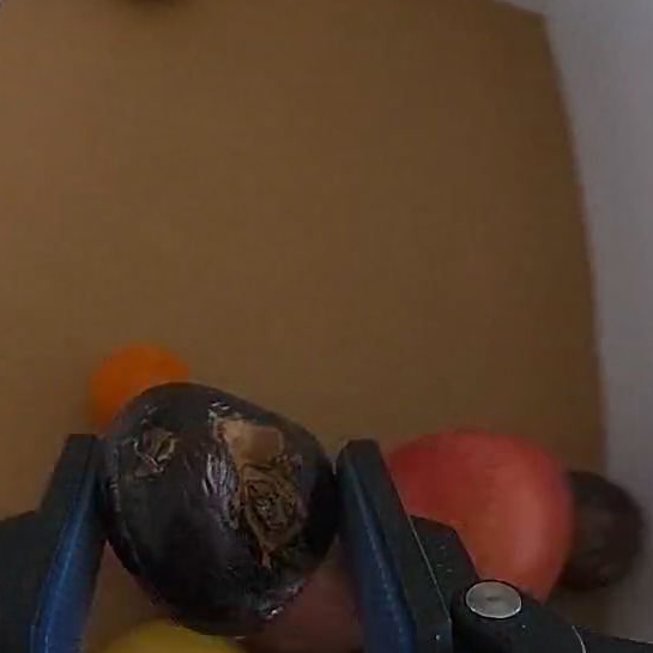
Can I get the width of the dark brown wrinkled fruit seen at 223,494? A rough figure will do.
36 millimeters
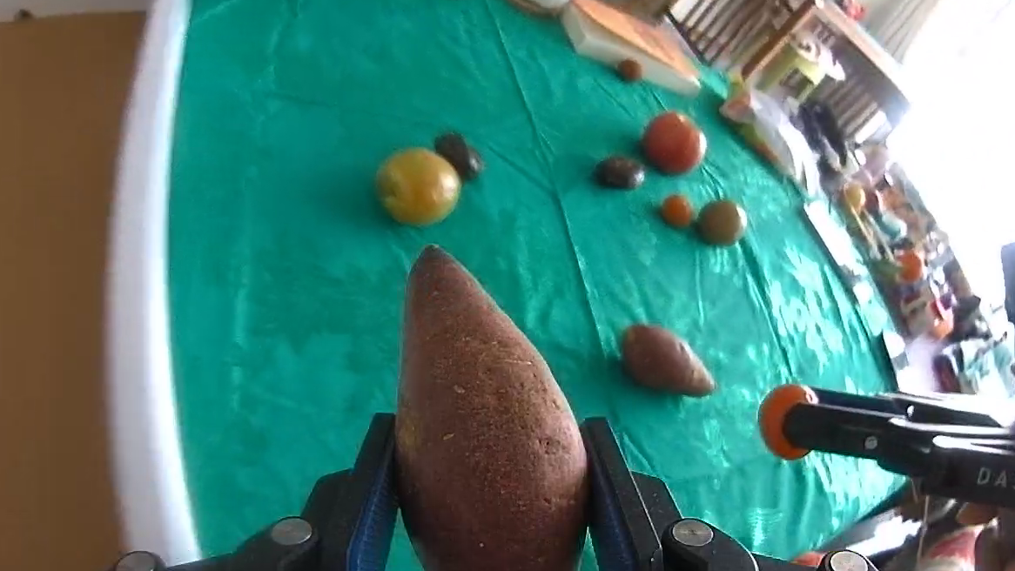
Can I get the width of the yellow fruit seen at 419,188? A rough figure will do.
51 millimeters
